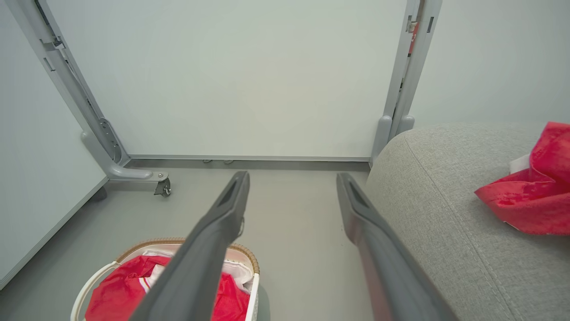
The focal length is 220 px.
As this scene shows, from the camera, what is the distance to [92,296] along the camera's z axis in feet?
1.194

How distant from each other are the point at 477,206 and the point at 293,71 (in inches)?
20.55

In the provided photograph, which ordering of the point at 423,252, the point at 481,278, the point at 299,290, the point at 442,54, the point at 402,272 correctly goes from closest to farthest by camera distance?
the point at 402,272
the point at 481,278
the point at 423,252
the point at 299,290
the point at 442,54

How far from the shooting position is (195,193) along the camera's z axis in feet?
2.547

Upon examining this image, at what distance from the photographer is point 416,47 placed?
56.4cm

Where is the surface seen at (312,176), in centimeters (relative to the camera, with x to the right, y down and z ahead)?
(10.4, 6.2, 82.0)

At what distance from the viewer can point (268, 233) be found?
24.77 inches

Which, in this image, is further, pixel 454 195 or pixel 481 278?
pixel 454 195

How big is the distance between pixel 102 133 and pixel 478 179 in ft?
3.410

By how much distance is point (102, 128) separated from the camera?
77.4cm

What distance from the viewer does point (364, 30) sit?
549 millimetres

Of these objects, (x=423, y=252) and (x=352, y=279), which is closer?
(x=423, y=252)

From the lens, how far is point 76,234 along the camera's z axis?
2.162ft

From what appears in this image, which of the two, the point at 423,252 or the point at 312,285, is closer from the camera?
the point at 423,252

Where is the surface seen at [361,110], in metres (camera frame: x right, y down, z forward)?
(0.237, -0.151, 0.674)

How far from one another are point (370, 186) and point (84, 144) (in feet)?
2.740

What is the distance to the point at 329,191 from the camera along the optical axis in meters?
0.750

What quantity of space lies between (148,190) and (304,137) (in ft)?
1.993

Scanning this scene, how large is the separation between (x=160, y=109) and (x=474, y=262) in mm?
840

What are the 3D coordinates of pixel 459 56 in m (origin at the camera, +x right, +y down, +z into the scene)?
(0.463, -0.272, 0.563)

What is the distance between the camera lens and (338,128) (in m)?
0.714

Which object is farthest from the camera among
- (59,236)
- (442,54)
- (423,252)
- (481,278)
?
(59,236)

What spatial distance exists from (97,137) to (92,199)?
22.5 cm
